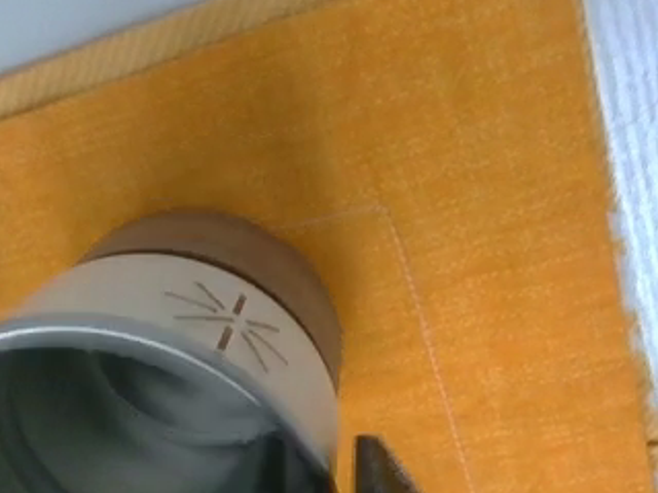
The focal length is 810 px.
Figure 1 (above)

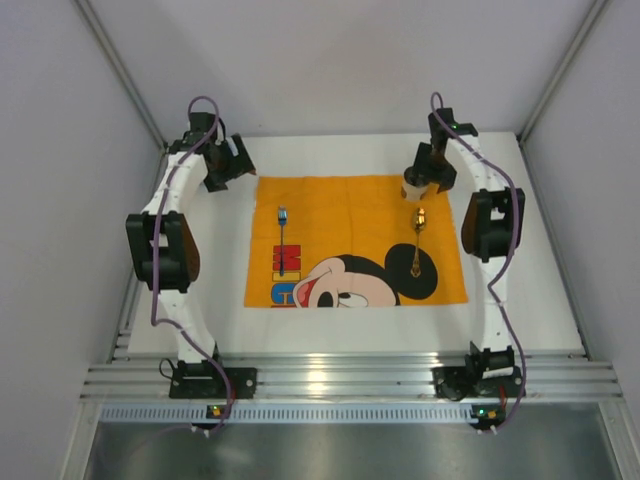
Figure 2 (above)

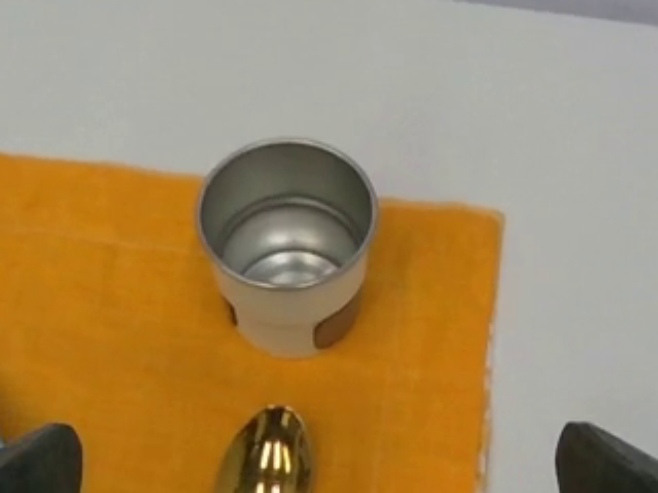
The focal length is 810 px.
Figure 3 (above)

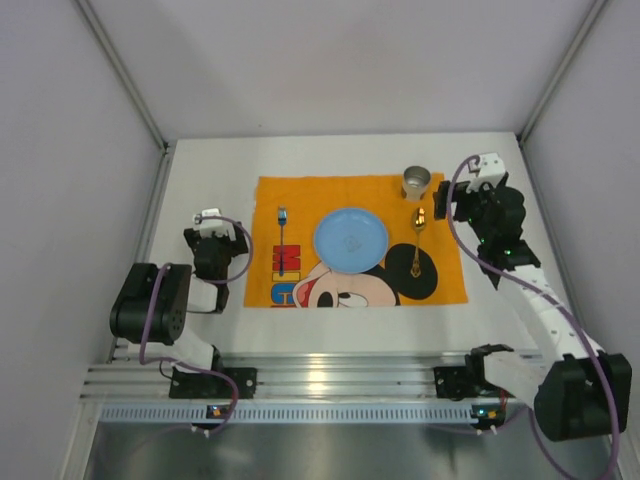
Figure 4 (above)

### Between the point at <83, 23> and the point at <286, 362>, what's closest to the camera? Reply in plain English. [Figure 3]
The nearer one is the point at <286, 362>.

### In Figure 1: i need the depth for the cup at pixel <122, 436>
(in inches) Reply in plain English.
Looks like 7.5 in.

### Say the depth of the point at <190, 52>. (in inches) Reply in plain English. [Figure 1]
Roughly 7.0 in.

